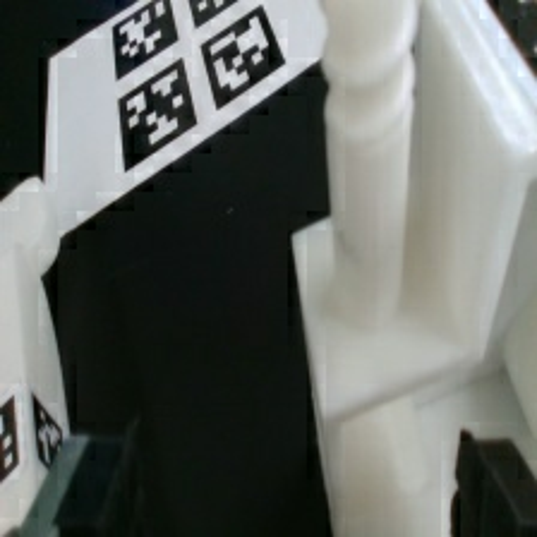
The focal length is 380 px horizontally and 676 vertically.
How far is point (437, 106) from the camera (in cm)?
7.8
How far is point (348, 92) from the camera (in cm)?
6.1
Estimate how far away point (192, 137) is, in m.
0.235
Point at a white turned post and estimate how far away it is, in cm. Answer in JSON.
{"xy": [367, 63], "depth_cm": 5.8}
